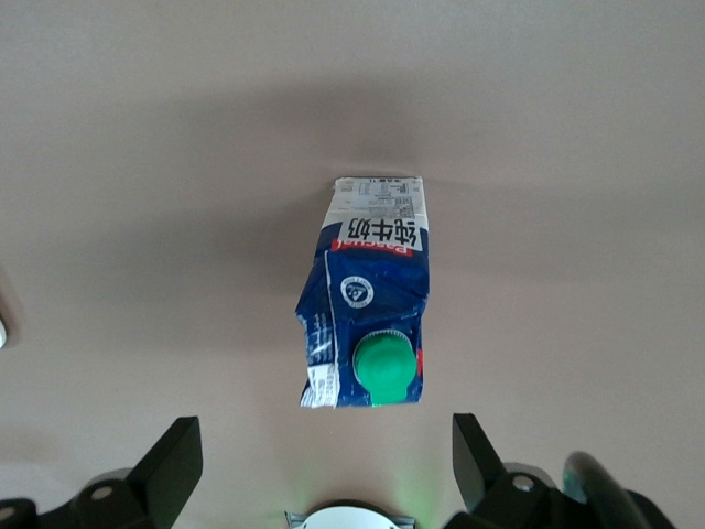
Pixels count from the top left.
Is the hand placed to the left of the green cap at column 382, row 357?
Yep.

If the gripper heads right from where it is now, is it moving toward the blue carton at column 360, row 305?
Yep.

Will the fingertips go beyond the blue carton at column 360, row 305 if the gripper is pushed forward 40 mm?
Nope.

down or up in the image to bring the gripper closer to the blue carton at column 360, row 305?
Up.

